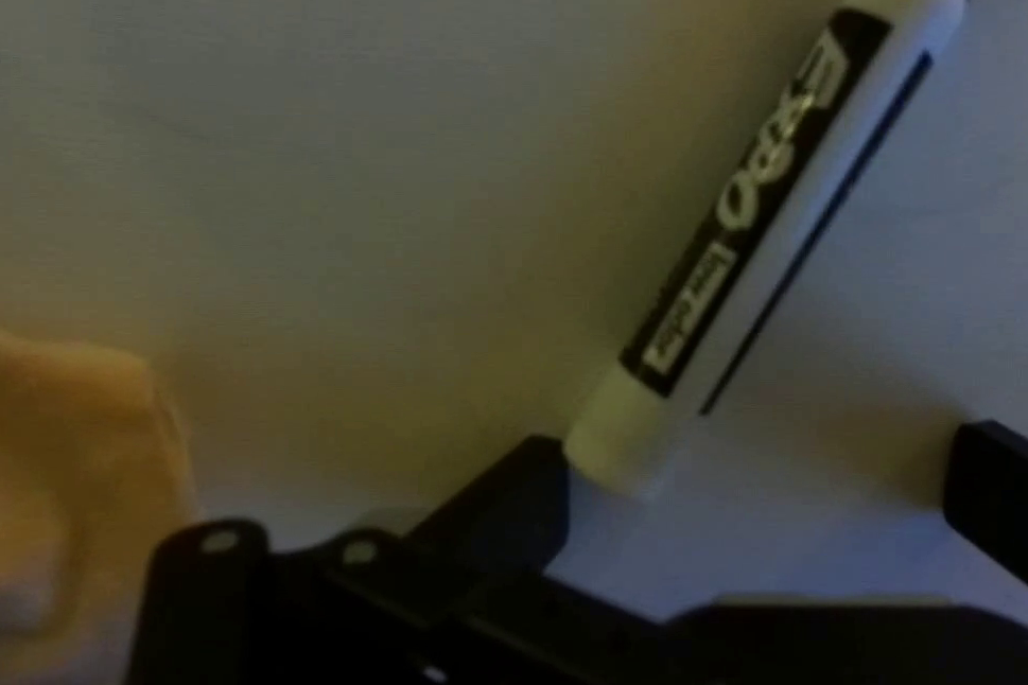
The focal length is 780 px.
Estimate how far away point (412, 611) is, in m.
0.098
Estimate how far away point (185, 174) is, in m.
0.125
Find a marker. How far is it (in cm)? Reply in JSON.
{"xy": [884, 37], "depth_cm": 11.2}
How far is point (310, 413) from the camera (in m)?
0.139
